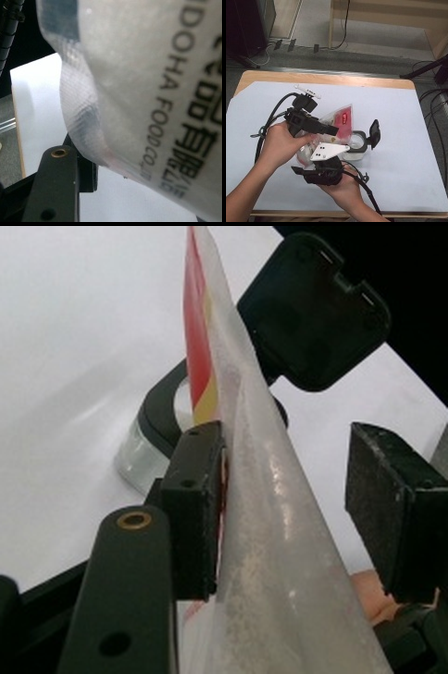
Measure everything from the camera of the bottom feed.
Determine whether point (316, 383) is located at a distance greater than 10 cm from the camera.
Yes.
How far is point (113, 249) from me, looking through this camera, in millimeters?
About 342 mm.
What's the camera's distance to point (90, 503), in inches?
About 10.3 in.
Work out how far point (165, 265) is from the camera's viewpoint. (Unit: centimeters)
About 35.9 cm.
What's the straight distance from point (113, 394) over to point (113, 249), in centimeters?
About 13.7 cm.
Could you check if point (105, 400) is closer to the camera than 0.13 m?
No.
